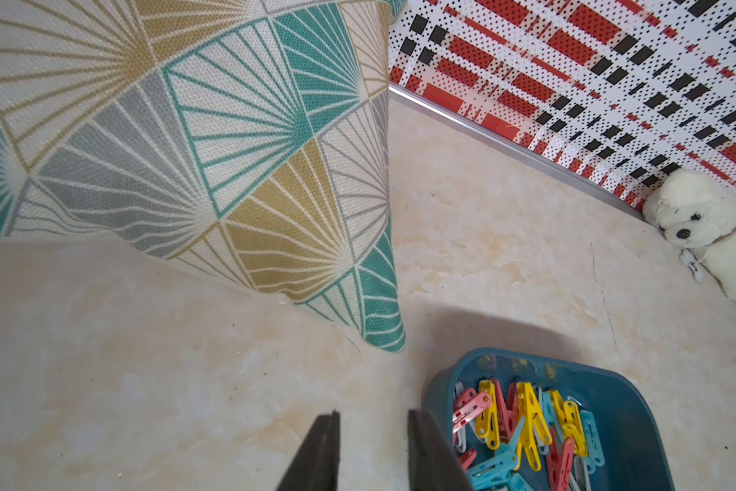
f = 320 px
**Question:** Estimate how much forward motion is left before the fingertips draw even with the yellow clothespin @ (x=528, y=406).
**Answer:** About 16 cm along the axis.

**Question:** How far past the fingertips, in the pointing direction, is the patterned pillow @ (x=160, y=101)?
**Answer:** 11 cm along the approach axis.

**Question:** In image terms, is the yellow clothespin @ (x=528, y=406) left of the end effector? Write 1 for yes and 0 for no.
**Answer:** 0

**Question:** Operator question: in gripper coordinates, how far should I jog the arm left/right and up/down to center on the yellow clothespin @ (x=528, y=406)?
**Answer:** The gripper should go 16 cm right and 19 cm down.

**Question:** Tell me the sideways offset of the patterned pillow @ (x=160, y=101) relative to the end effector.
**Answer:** About 10 cm left.

